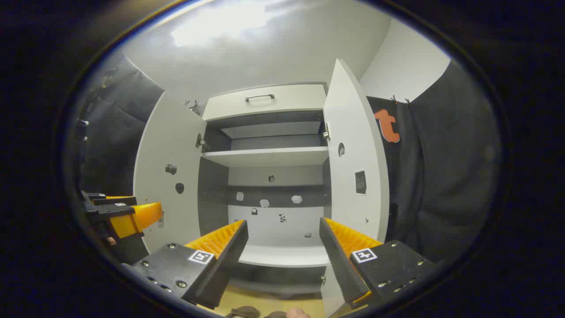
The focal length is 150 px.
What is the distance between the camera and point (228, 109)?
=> Roughly 49.0 centimetres.
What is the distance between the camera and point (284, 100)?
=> Roughly 47.3 centimetres.
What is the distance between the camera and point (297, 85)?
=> Roughly 49.7 centimetres.
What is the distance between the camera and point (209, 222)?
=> Roughly 50.5 centimetres.
